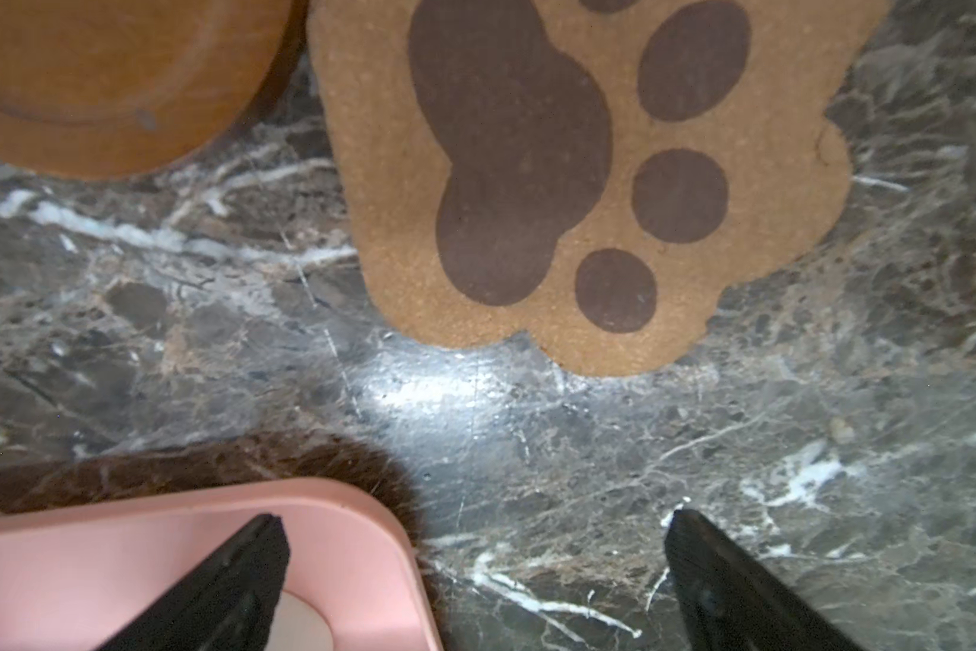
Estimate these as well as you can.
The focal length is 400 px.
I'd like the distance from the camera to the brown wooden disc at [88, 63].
8.2cm

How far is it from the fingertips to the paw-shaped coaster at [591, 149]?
9.1cm

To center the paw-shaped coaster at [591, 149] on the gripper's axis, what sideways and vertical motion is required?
Right 2.9cm, up 7.6cm

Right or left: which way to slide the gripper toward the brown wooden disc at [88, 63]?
Left

